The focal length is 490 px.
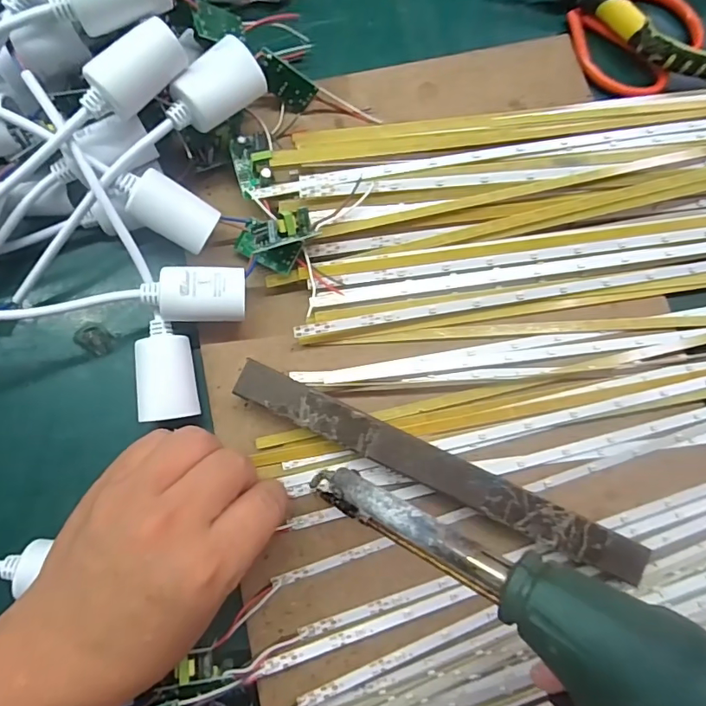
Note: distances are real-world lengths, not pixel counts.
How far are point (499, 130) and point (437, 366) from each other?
0.459 feet

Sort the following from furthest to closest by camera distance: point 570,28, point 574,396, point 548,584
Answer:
point 570,28
point 574,396
point 548,584

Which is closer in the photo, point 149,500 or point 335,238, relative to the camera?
point 149,500

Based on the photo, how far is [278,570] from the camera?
251 millimetres

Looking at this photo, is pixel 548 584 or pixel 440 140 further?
pixel 440 140

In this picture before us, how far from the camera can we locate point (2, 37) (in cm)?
21.3

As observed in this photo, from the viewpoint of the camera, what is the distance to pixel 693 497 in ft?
0.885

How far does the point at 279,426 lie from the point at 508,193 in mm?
180

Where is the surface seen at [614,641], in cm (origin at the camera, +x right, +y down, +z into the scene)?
(7.9, 8.8, 15.6)

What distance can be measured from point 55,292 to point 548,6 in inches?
14.15

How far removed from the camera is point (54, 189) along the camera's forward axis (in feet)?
0.821

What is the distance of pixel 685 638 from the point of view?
15.4 centimetres

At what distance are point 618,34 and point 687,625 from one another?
1.056 feet

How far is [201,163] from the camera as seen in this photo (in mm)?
276

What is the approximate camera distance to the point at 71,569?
18.2cm

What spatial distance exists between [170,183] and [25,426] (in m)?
0.156

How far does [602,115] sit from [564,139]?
1.26 inches

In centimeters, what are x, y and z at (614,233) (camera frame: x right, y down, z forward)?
(14.8, -6.8, 28.7)

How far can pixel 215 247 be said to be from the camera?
0.920ft

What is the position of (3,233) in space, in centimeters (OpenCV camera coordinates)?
(-18.8, -6.5, 25.0)

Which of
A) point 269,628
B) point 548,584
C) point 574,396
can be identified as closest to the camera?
point 548,584

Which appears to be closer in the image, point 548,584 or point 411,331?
point 548,584

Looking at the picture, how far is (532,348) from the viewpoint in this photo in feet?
0.922
